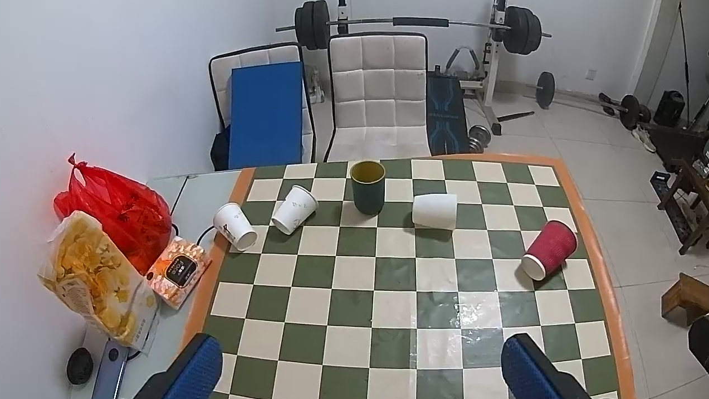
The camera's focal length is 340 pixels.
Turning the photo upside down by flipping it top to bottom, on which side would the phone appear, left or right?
left
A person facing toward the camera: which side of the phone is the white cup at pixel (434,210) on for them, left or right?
left
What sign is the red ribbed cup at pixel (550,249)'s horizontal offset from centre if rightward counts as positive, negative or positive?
positive
